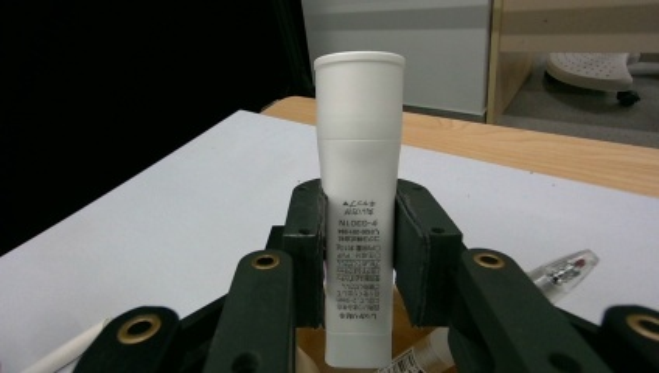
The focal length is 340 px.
Depth reading at the white tube at [358, 204]?
A. 8 centimetres
B. 5 centimetres
Answer:
A
Please identify which of point [569, 201] and point [404, 137] is nearest the camera.
A. point [404, 137]
B. point [569, 201]
Answer:
B
Tell me how far into the scene point [454, 207] sits, measured from the camera.
A. 27 centimetres
B. 48 centimetres
Answer:
A
Less than 200 centimetres from the camera: is that where point [575, 62] is?
A. No
B. Yes
Answer:
B
